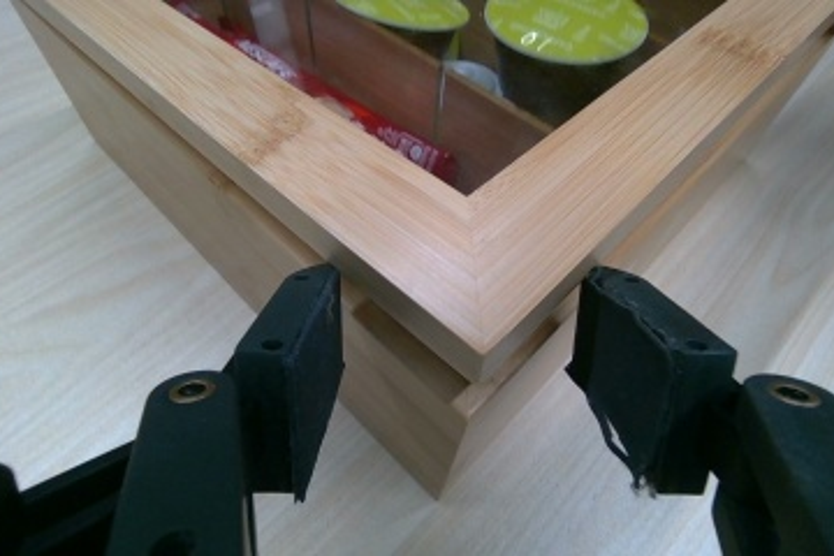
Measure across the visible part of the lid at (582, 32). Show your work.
Real span ≈ 5.1 cm
Opposite edges: (494, 32), (647, 32)
Span in the image = 647 − 494 = 153 px
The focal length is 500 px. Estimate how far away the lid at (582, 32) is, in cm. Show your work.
Depth = focal length × real span ÷ span in the image = 500 × 5.1 ÷ 153 = 16.7 cm
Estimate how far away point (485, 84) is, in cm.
18.8
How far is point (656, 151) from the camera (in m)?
0.099
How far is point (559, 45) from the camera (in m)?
0.157
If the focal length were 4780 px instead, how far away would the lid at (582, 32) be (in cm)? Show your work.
Depth = focal length × real span ÷ span in the image = 4780 × 5.1 ÷ 153 = 159.3 cm
